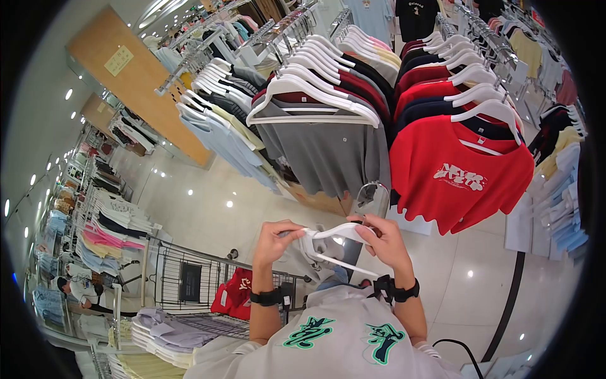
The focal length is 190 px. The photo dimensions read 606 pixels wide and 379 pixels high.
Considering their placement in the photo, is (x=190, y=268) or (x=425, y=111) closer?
(x=425, y=111)

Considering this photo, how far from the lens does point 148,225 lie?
1699mm

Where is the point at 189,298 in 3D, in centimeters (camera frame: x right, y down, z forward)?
(-67.3, 69.7, 91.3)

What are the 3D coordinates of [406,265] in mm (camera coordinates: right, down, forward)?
(212, 155, 313)

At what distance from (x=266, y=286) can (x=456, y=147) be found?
0.53m

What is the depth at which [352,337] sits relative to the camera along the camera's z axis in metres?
0.22

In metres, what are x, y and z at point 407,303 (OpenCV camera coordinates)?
(0.234, 0.250, 0.309)

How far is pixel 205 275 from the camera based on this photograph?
107.8 cm

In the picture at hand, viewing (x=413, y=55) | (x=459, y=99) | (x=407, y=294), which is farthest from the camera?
(x=413, y=55)

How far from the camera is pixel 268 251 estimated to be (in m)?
0.39

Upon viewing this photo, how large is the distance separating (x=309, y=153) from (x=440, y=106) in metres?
0.47

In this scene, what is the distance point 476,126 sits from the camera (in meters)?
0.28

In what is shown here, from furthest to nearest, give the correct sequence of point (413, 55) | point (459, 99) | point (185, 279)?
point (185, 279) → point (413, 55) → point (459, 99)

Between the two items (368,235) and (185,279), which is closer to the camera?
(368,235)

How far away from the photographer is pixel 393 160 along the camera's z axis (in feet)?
1.59

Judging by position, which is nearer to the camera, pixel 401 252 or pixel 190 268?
pixel 401 252

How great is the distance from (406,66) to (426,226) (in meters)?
1.14

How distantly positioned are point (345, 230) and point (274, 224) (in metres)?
0.15

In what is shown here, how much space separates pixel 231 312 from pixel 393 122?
1310 mm

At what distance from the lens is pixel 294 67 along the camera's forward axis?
38.2 centimetres

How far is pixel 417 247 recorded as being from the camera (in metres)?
1.19

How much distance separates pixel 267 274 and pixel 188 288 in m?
0.92

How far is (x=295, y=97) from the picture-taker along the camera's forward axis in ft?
1.59
